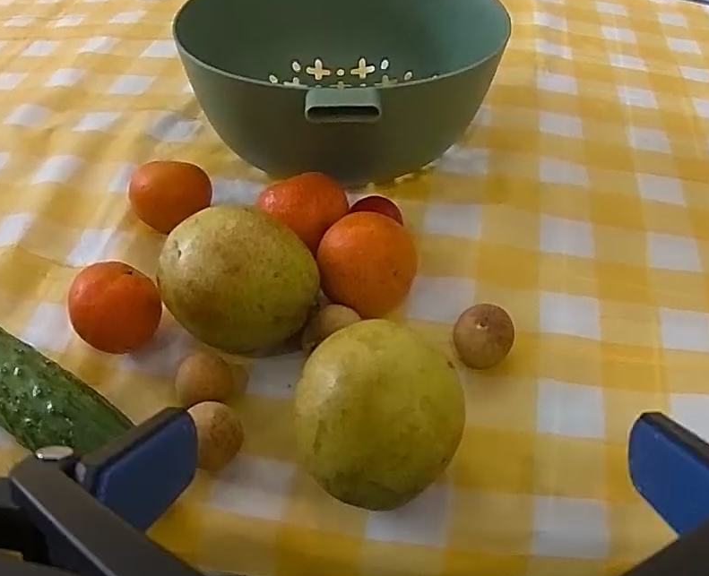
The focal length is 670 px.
**Question:** For this image, determine the depth of the green colander bowl at pixel 340,62. In centimeters, please. Round it. Don't use digits.
**Answer:** Forty-seven centimetres

**Question:** What's the z-distance of the point at 21,367 from the camera? In centimeters, please. Round it. Don't use digits.
**Answer:** Twenty-five centimetres

**Question:** distance from the point at 336,456 to the green colander bowl at pixel 340,62? In centimeters, please. Round it. Don't use digits.
**Answer:** Thirty-three centimetres

**Question:** In terms of distance to the camera, which is greater: the point at 336,456 or the point at 115,95?
**Answer:** The point at 115,95

**Question:** How far away does the point at 409,565 sit from the point where this was shot? In centimeters, please. Round it. Don't use digits.
**Answer:** Twenty-three centimetres

**Question:** Please report the distance between the lens and the point at 281,339. In centimeters, please. Round it. Don't use digits.
**Answer:** Twenty-nine centimetres

